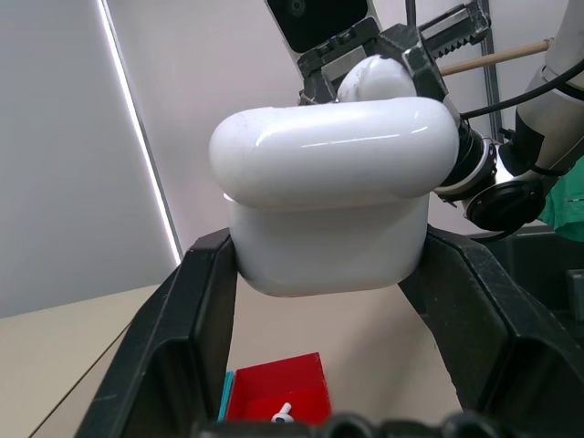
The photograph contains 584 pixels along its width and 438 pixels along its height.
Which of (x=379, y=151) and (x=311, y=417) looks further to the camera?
(x=311, y=417)

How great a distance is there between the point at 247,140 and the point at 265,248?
0.03 meters

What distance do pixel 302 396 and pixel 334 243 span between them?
0.793 feet

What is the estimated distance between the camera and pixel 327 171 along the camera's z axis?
2.71 inches

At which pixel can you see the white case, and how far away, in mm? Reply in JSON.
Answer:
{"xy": [334, 182], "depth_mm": 70}

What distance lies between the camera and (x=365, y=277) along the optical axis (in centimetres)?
8.9

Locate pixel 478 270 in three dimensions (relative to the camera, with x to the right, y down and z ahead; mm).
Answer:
(36, 10, 69)

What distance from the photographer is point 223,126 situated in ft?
0.24

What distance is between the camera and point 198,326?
61mm

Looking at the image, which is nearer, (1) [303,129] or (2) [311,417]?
(1) [303,129]

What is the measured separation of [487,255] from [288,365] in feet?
0.82

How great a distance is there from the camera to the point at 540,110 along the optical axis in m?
0.27

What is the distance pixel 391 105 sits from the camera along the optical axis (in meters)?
0.07

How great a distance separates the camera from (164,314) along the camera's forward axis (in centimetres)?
6.3

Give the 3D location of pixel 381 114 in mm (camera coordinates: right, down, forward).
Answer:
(18, -21, 71)

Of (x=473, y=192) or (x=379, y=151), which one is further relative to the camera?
(x=473, y=192)

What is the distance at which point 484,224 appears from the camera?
318mm

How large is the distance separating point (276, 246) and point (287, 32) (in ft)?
0.43
